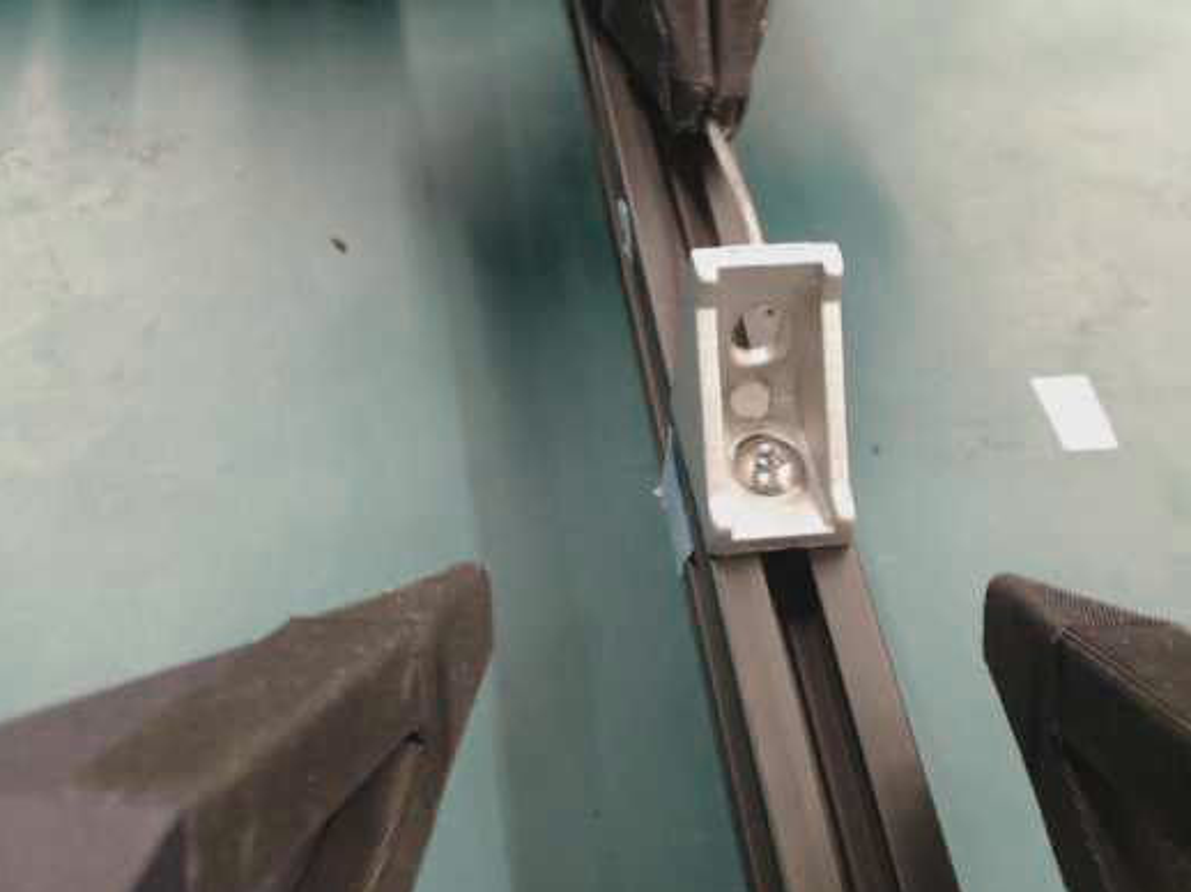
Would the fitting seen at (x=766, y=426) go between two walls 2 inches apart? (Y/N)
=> Y
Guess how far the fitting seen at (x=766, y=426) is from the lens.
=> 19.4 centimetres
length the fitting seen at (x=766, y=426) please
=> 3.7 centimetres
